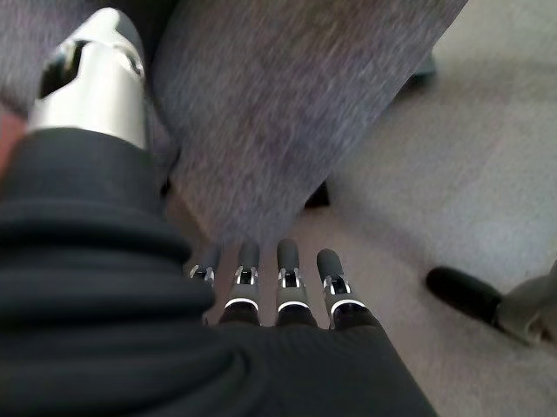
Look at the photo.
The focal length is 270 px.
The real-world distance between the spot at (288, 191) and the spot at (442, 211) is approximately 0.381m.
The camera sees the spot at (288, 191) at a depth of 0.473m.
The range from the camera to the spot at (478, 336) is 0.518m.
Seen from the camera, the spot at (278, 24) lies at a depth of 0.443m.
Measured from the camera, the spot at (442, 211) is 0.612m away.
